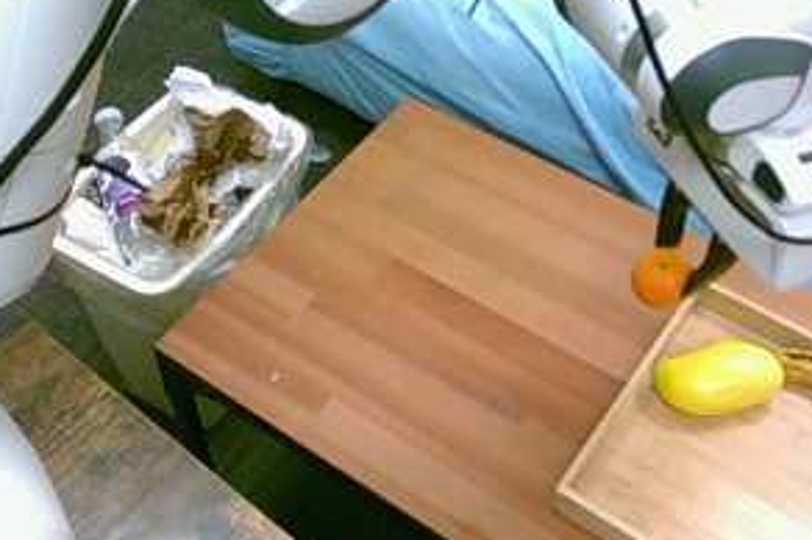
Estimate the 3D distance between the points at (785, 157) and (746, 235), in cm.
8.7
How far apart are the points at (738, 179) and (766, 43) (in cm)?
17.9
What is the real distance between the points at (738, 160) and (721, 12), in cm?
15.0
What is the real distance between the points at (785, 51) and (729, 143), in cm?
12.1
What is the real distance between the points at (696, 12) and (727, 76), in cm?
4.8
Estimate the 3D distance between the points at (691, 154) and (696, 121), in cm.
18.4
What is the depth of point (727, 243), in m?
0.907
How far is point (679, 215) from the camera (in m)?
0.956
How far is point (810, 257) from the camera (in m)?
0.841
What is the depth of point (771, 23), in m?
0.720
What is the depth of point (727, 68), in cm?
70.9
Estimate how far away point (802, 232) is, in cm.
81.7
